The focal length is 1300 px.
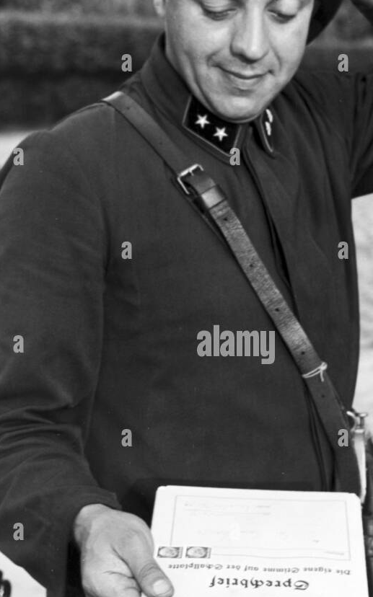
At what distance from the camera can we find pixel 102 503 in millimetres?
1567

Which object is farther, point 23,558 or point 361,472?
point 361,472

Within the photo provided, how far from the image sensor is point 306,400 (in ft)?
6.26

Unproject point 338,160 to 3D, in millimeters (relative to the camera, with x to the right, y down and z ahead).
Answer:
(239, -217, 2060)

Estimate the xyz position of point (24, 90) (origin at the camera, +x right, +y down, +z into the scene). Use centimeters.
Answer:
(-251, -323, 2063)

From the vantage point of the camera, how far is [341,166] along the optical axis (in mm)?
2062

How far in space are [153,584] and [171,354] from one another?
16.8 inches

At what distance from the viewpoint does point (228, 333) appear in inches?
72.1

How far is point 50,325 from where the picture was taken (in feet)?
5.53

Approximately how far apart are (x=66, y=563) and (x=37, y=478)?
109 millimetres

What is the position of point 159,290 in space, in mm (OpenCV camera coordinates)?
(-37, -11, 1790)

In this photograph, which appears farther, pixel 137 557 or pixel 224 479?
pixel 224 479

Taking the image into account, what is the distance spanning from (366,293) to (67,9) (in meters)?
14.6

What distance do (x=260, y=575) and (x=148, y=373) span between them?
357mm

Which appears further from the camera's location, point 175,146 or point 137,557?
point 175,146

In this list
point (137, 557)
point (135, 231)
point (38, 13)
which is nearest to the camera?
point (137, 557)

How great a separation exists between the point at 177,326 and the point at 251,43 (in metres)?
0.40

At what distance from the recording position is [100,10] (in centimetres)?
2354

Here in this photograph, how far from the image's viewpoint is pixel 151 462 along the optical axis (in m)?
1.85

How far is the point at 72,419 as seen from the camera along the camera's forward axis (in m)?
1.76

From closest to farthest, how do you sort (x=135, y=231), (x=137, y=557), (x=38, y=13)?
(x=137, y=557)
(x=135, y=231)
(x=38, y=13)

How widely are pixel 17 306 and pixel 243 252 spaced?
13.2 inches

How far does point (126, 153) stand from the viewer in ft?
5.91
